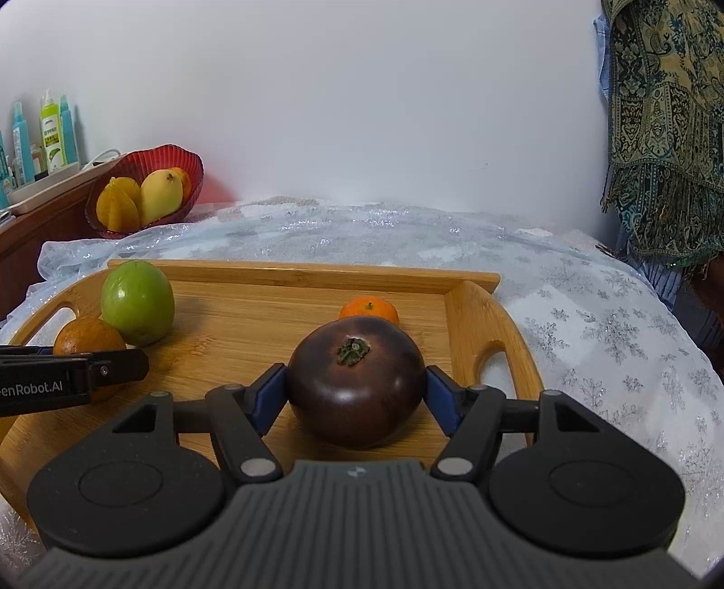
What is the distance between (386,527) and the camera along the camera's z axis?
4.2 cm

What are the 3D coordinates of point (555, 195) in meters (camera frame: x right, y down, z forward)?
(0.359, -0.171, 0.521)

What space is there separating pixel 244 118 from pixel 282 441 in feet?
1.838

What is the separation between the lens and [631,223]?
361 mm

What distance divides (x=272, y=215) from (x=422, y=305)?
0.295 meters

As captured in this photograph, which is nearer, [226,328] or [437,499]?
[437,499]

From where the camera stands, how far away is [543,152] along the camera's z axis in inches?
19.15

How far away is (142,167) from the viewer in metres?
0.513

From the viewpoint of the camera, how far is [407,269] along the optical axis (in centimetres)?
26.2

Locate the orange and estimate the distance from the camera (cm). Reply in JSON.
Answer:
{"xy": [86, 333], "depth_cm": 15.2}

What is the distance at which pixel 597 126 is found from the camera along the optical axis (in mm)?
437

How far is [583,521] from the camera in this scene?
0.036 meters

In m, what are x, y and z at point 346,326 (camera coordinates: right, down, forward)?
(-0.005, 0.016, 0.142)

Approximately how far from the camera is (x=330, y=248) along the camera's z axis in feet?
1.185

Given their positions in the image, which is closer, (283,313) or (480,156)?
(283,313)

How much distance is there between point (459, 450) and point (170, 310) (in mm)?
221

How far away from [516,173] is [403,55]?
27.6 centimetres

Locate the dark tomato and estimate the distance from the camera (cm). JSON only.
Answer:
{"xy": [356, 381], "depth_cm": 12.2}

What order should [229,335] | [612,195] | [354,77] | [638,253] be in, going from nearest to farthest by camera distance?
[229,335] → [638,253] → [612,195] → [354,77]
